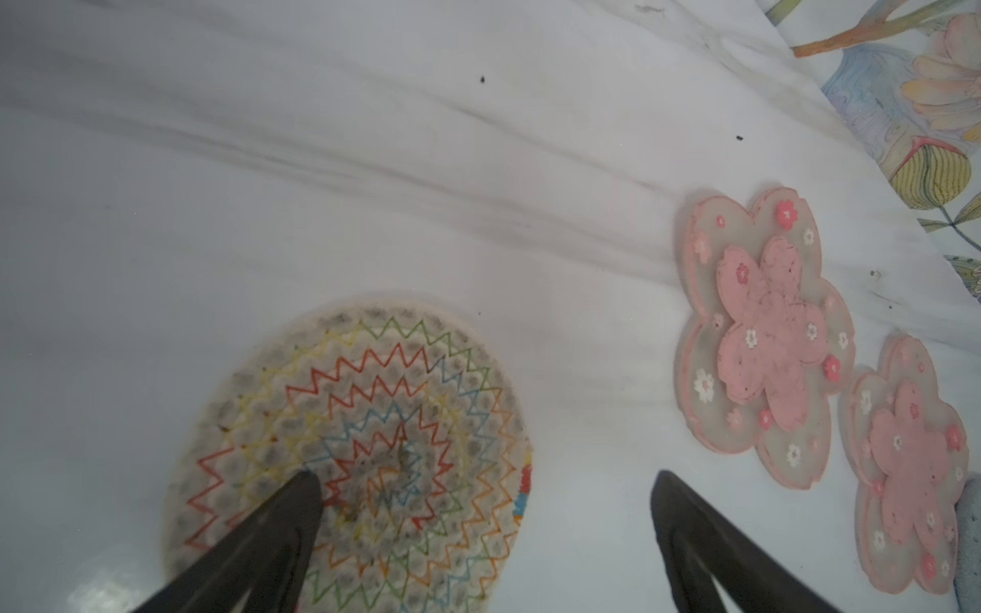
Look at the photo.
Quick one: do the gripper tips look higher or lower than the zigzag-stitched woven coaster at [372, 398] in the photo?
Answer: The gripper tips are lower in the photo.
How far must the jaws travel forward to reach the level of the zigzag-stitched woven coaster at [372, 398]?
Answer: The fingertips would draw level with the zigzag-stitched woven coaster at [372, 398] after a forward move of 2.5 centimetres.
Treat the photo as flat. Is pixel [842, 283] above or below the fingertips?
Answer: Pixel [842, 283] appears above the fingertips in the photo.
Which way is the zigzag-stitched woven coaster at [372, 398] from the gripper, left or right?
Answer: The lateral correction needed for the zigzag-stitched woven coaster at [372, 398] is to the left.
